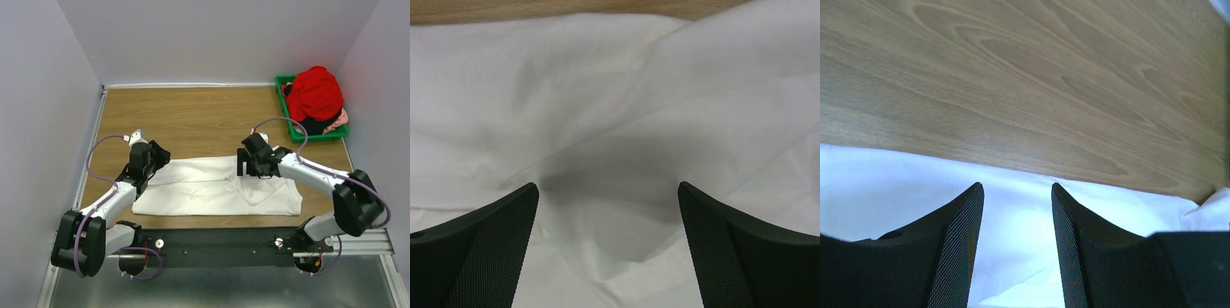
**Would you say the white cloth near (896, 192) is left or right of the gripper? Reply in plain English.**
To reach the white cloth near (896, 192), the hand has to go left.

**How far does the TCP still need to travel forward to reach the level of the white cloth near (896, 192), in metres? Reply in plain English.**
Ignoring sideways offset, the white cloth near (896, 192) is ahead of the fingertips along the gripper's pointing direction by 0.015 meters.

